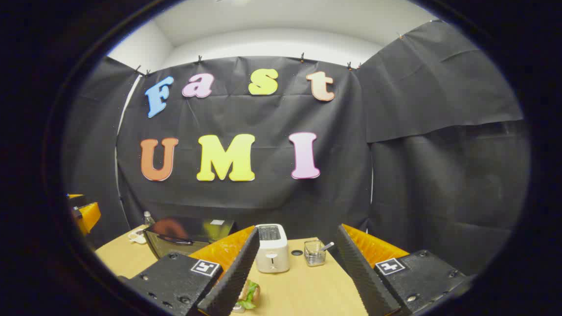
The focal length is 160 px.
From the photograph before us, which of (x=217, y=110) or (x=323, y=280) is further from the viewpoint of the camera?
(x=217, y=110)

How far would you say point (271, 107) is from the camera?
94.1 cm

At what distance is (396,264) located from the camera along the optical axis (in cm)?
4.9

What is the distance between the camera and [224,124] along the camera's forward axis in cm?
91.0

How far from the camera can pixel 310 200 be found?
897mm

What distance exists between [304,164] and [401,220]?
682 mm

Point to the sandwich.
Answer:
(248,294)

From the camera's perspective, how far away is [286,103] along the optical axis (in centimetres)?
94.2

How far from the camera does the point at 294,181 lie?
2.948 ft

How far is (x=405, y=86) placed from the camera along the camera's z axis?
56.3 centimetres

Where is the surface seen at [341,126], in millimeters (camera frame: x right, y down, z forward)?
(385, -232, 950)

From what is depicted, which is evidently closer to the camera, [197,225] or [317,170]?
[197,225]

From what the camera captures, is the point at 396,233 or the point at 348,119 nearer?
the point at 396,233

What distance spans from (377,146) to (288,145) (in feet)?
1.848

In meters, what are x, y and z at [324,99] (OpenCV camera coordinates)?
(0.280, -0.446, 0.949)

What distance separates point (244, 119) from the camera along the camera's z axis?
921 mm

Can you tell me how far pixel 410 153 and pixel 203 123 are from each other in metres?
1.197

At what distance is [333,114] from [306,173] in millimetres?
458
